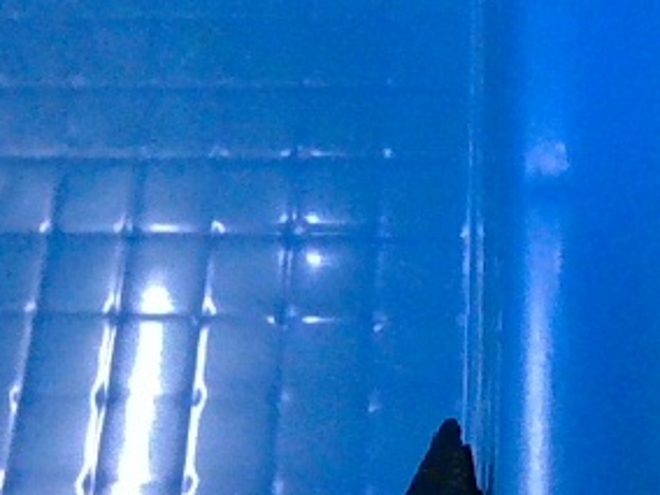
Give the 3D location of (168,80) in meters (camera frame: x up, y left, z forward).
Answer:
(0.046, 0.043, 0.261)

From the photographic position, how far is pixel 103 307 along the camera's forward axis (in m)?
0.245

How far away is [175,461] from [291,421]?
0.095 feet

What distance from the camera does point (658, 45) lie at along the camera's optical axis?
0.234ft

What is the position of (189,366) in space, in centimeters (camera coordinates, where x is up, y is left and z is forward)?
(-2.9, 3.4, 23.7)

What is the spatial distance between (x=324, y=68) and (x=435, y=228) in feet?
0.180

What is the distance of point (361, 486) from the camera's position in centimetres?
22.1

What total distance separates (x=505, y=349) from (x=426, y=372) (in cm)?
16.0

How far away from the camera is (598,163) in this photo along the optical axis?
70 millimetres

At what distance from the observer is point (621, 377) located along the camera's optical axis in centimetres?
6.7

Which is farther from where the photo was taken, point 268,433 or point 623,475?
point 268,433

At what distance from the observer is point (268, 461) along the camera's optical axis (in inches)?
8.92

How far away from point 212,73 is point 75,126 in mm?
39

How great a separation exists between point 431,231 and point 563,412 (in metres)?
0.172

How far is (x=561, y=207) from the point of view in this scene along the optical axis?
0.228 feet

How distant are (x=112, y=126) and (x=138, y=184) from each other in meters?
0.019

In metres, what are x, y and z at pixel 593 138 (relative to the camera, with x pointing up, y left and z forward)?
(0.009, -0.021, 0.070)

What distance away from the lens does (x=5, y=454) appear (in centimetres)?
23.7

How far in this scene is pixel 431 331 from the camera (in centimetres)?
23.1

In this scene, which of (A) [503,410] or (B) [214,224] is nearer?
(A) [503,410]

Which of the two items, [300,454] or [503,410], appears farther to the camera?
[300,454]
